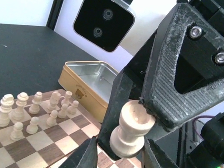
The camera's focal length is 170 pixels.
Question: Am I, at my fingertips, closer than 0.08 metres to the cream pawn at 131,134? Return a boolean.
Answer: True

